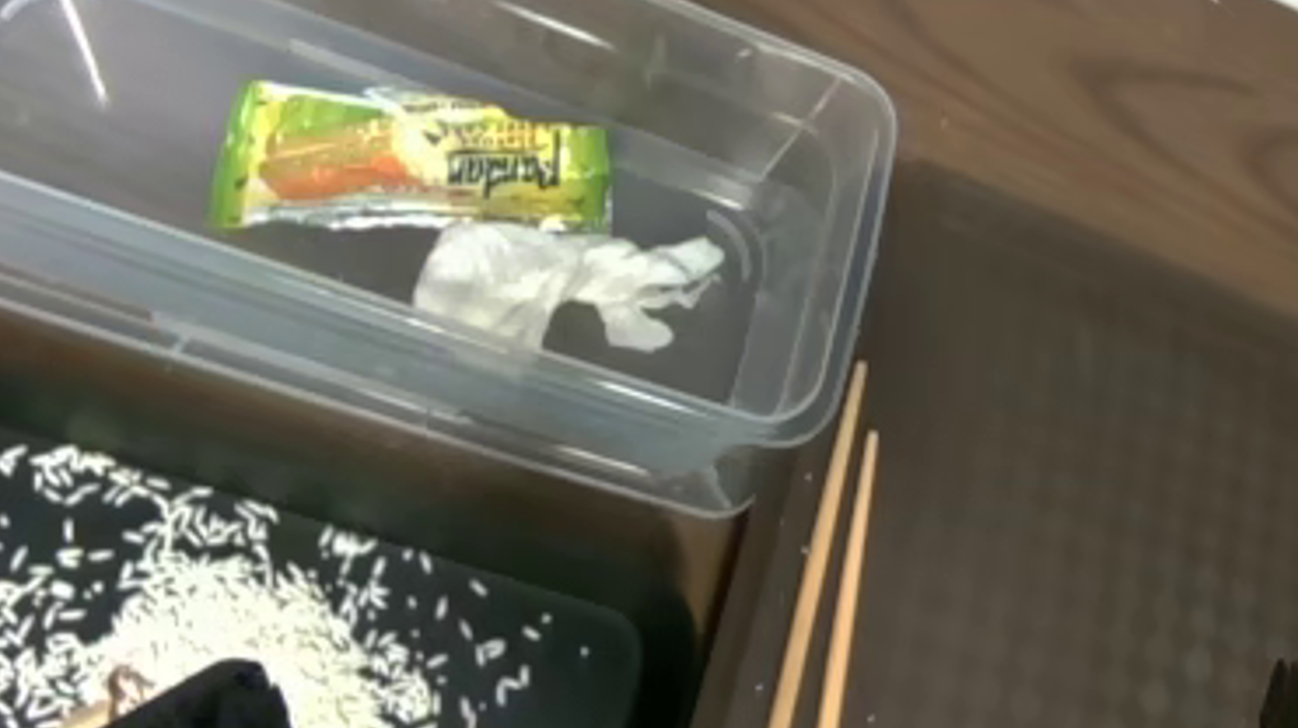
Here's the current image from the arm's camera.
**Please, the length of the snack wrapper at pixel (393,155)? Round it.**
13 cm

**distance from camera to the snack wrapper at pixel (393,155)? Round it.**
41 cm

